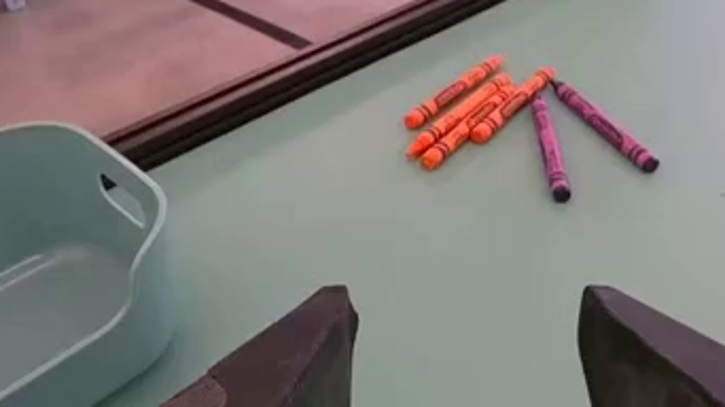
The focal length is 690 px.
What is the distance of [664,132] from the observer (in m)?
0.352

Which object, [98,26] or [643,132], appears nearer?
[643,132]

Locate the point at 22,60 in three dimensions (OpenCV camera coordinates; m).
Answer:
(-0.942, -0.398, 1.951)

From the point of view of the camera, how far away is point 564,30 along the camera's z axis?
447mm

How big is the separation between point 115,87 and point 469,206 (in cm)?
164.6

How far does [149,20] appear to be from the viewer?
2.107 metres

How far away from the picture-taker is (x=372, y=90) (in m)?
0.399

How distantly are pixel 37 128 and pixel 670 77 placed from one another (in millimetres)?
334

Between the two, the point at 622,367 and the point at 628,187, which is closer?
the point at 622,367

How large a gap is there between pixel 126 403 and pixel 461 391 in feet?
0.384

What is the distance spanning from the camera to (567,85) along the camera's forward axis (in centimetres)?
37.9

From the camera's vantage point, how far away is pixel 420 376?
0.247 meters

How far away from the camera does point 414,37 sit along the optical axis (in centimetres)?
44.0

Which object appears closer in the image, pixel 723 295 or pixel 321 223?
pixel 723 295

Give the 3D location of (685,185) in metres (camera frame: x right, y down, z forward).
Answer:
(0.154, -0.009, 0.318)

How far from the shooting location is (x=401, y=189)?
1.074 feet

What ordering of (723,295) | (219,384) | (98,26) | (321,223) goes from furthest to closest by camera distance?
(98,26), (321,223), (723,295), (219,384)

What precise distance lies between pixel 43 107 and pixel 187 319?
1658 millimetres

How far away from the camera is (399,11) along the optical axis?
1.480 ft

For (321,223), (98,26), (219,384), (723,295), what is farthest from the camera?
(98,26)

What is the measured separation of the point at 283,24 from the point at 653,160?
5.837 feet

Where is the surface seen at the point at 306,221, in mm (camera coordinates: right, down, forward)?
(-25, 8, 313)

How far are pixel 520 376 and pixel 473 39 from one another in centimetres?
26.0
